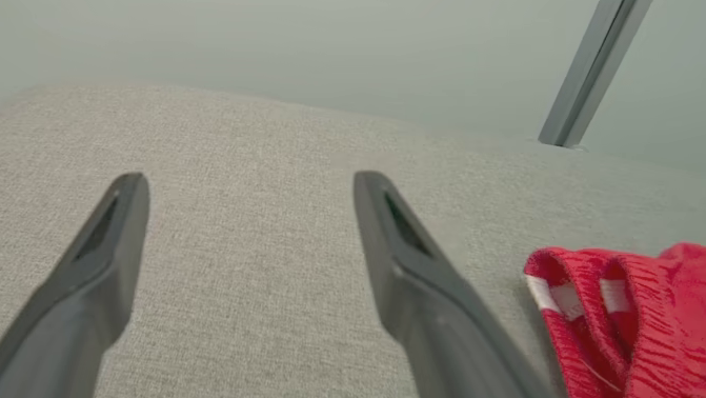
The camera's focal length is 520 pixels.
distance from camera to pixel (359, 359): 256 millimeters.
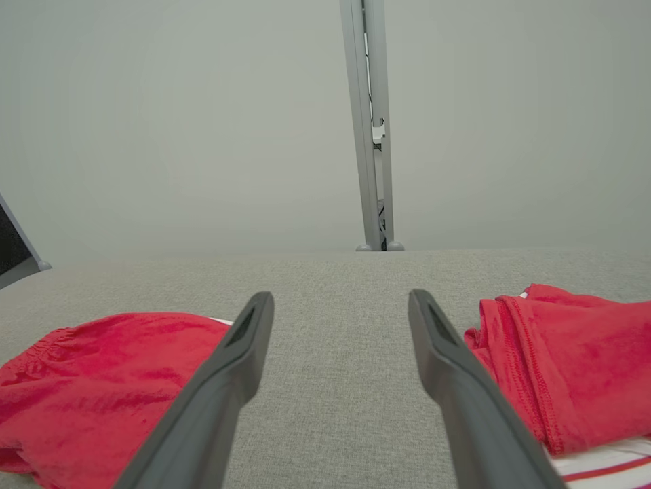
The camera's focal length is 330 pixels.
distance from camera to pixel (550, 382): 195 millimeters.
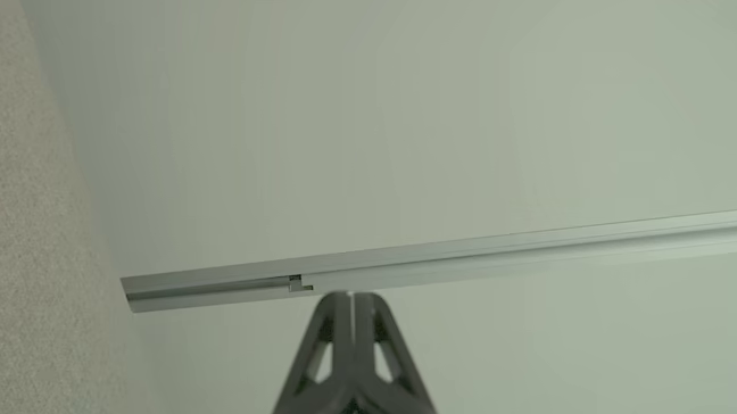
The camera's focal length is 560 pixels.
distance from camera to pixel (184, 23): 570 millimeters.
